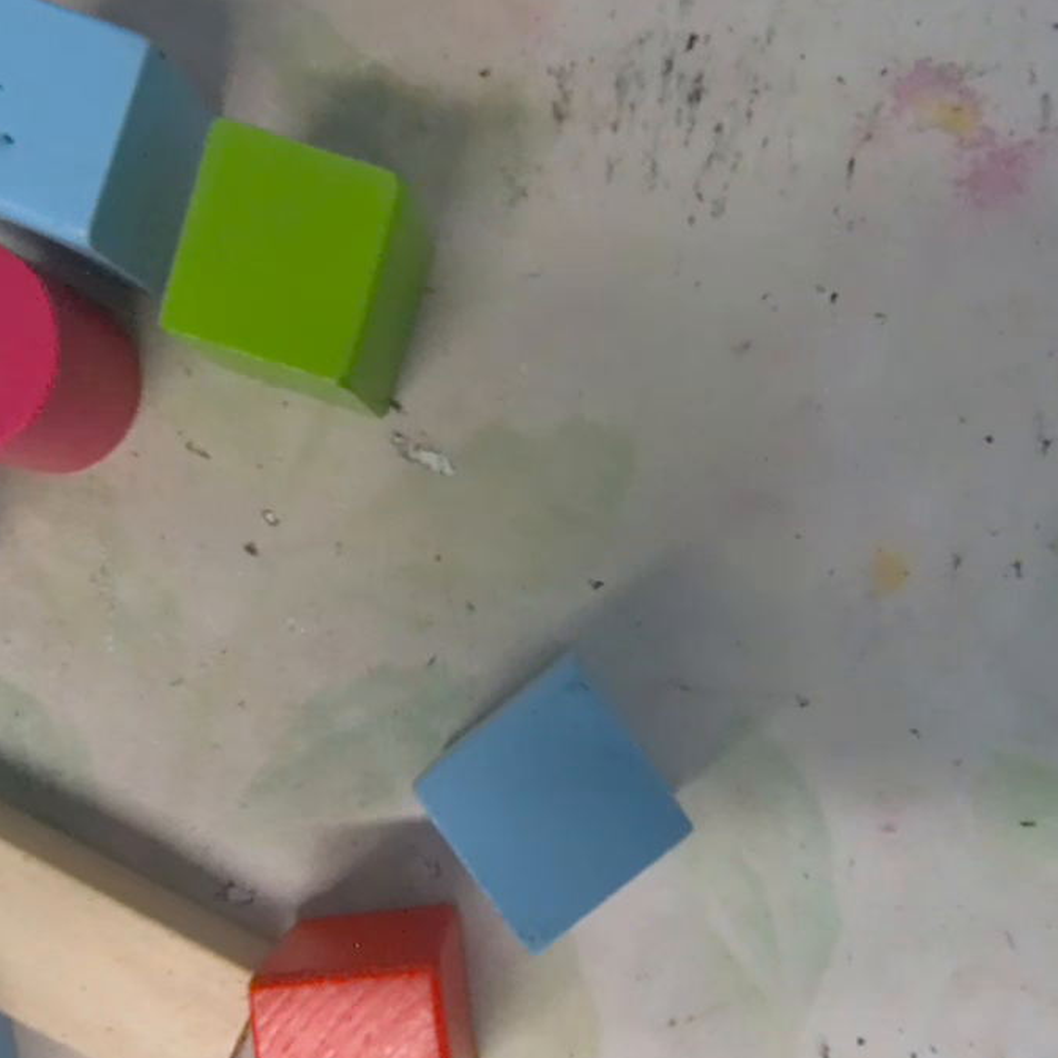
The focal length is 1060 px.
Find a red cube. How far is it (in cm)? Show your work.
Location: (361, 994)
Endpoints: (256, 1057), (470, 1031)
Size in pixels = sqrt((470 - 256)**2 + (1057 - 1031)**2) = 216 px
Actual size ~ 3.2 cm
Depth = focal length * actual size / size in pixels = 1060 * 3.2 / 216 = 15.7 cm
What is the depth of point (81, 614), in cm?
18.7
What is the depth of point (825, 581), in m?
0.183
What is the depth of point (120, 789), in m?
0.188
